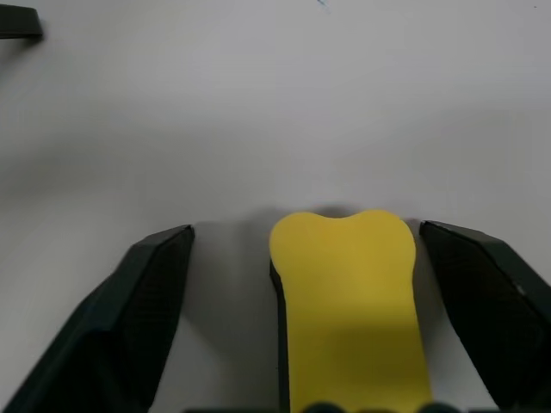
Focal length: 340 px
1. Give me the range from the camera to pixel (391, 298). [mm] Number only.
80
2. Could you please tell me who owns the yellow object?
I'm sorry, but I can't tell who owns it from the photo.
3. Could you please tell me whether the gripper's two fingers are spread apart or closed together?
Spread apart
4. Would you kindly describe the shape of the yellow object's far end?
It has two rounded bumps with a shallow dip between them, a bit like the top of a heart.
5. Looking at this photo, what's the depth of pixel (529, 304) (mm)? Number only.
61
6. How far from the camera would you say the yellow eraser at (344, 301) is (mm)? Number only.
79
